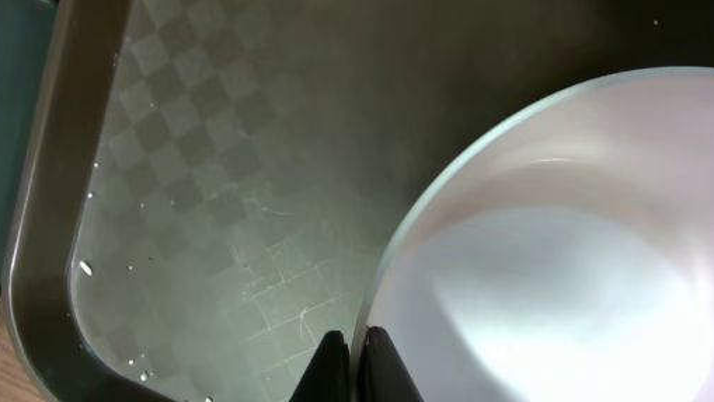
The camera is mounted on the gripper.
What's the z-distance of the smooth white bowl located at (577, 276) from the camera?
[a] 193mm
[b] 122mm
[b]
What's the z-distance of pixel (561, 72) from the camera?
[a] 1353mm
[b] 136mm
[c] 293mm
[d] 629mm
[b]
What's the z-distance of pixel (237, 184) from the camera?
[a] 155mm
[b] 946mm
[c] 283mm
[d] 518mm
[a]
What's the z-distance of pixel (511, 79) from the camera?
[a] 139mm
[b] 79mm
[c] 45mm
[a]
What's the z-distance of pixel (303, 222) from the camera?
[a] 152mm
[b] 86mm
[c] 28mm
[d] 49mm
[a]
What's the z-distance of pixel (38, 70) from the camera?
[a] 286mm
[b] 88mm
[c] 516mm
[d] 158mm
[d]
Taking 200mm as the threshold, is pixel (592, 178) beyond it from the camera?
[a] Yes
[b] No
[b]
Distance of the smooth white bowl located at (577, 276) relative to pixel (592, 178)?
[a] 81mm
[b] 26mm
[c] 46mm
[d] 15mm
[b]
